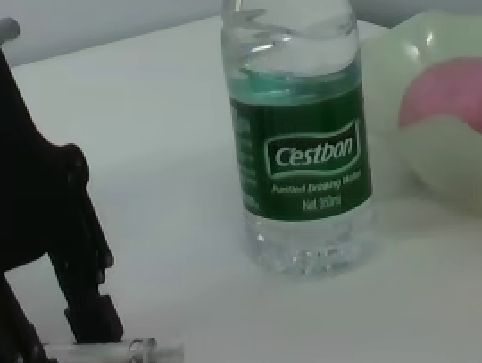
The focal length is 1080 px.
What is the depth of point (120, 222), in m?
0.563
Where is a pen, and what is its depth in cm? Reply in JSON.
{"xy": [124, 353], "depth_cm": 42.5}
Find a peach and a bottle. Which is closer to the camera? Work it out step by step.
Peach: pixel (470, 104), depth ≈ 52.4 cm
Bottle: pixel (293, 97), depth ≈ 44.7 cm
Comparison: 44.7 < 52.4
Closer to the camera: bottle
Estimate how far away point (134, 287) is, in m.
0.493
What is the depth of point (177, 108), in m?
0.728
